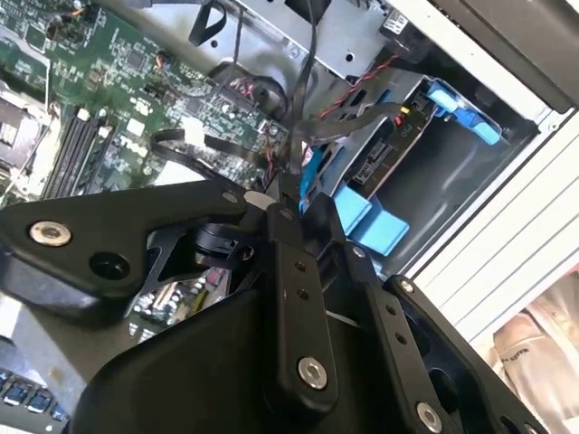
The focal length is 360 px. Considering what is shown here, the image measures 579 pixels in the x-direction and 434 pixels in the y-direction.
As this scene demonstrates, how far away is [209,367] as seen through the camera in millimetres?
64

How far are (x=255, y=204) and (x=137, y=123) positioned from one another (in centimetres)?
24.9

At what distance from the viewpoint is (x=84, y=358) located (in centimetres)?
6.1

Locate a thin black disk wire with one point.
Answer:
(304, 90)

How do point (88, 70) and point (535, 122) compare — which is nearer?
point (535, 122)

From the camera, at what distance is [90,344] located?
2.50 inches

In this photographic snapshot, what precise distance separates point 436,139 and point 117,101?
0.272m

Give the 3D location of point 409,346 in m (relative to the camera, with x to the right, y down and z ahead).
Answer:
(0.028, 0.030, 0.081)

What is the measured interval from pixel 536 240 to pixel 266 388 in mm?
461

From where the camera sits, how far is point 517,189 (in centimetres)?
38.7

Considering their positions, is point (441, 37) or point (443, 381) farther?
point (441, 37)

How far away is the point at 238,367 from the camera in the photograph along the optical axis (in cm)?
6.7

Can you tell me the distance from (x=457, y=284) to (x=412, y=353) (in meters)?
0.408

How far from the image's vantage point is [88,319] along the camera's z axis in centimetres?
6.5

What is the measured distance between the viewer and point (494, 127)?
7.67 inches

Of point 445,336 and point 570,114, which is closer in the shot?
point 445,336

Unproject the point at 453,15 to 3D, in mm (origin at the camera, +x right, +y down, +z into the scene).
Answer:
(75, -91, 160)

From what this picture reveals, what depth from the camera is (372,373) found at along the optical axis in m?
0.077
